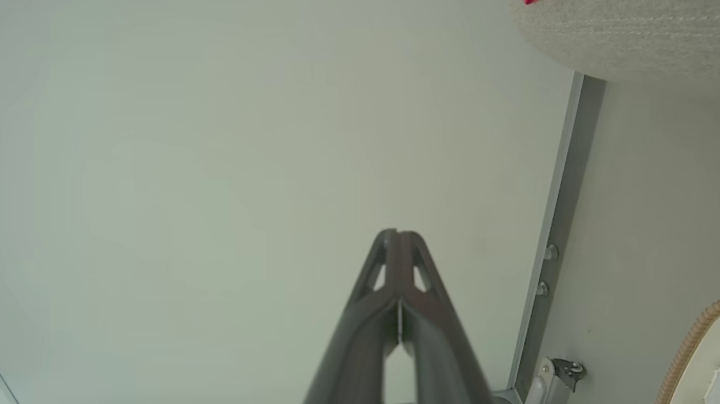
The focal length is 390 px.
Less than 40 inches from the camera: is that where the spot at pixel (476, 140) is?
[A] Yes [B] No
A
With the spot at pixel (701, 310) as zero, what's the depth of the spot at pixel (160, 118)?
[A] 7 inches [B] 4 inches
A
Going by depth from the camera, is the spot at pixel (573, 159) the nearer one relative to the spot at pixel (267, 390)?
[A] Yes [B] No
A
camera to the spot at pixel (481, 155) distance pls
[A] 16 inches [B] 9 inches [C] 28 inches
C
depth from camera for the spot at pixel (718, 192)
[A] 81 inches [B] 39 inches [C] 19 inches
C
